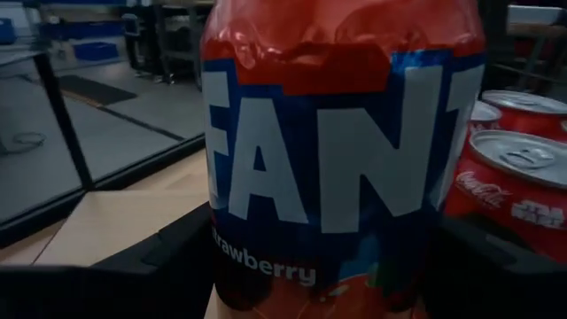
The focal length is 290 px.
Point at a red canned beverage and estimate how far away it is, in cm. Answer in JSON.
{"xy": [339, 97], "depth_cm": 5.4}
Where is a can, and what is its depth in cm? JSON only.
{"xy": [534, 114], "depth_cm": 20.6}
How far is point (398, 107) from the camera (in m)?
0.055
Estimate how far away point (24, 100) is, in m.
2.866
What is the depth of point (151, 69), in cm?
372.5
